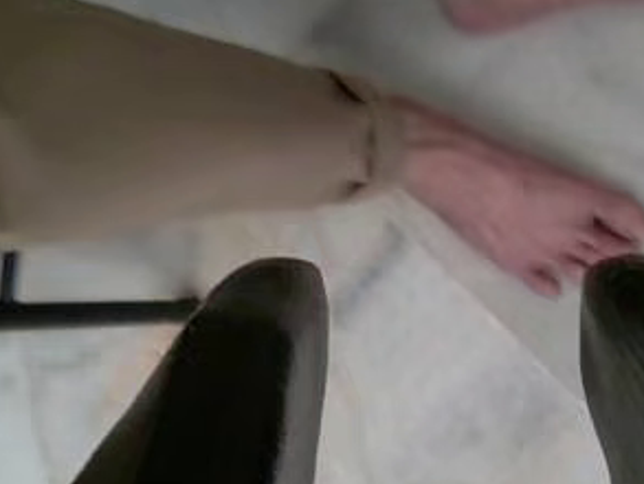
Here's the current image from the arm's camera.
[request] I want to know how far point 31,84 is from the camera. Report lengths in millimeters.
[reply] Approx. 348 millimeters
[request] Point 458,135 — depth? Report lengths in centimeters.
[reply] Approx. 62.6 centimeters
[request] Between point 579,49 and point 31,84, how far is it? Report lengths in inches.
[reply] Approx. 17.3 inches
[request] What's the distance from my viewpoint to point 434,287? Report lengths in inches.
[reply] Approx. 27.4 inches
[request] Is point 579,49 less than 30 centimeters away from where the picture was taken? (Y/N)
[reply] N
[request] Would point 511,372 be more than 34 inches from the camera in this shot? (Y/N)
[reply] N
